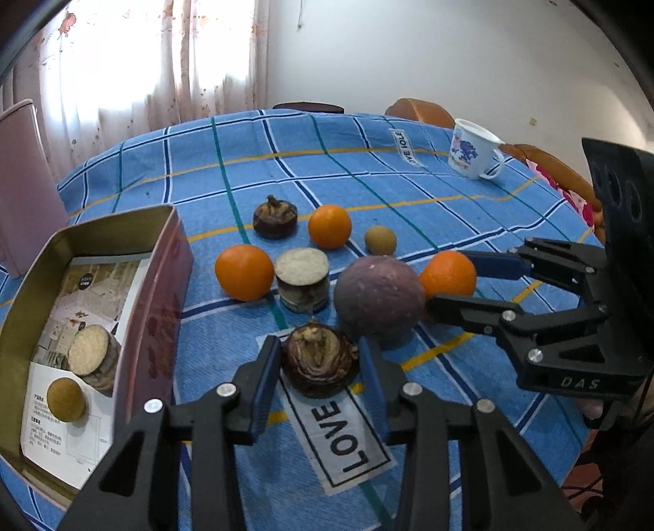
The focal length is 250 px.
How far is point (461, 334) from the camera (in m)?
0.149
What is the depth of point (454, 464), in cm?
9.0
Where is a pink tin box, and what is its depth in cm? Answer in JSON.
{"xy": [166, 286], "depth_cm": 12.7}
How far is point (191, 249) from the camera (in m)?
0.188
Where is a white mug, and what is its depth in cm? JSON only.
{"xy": [473, 148], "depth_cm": 33.8}
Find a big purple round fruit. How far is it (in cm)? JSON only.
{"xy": [379, 295], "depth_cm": 11.6}
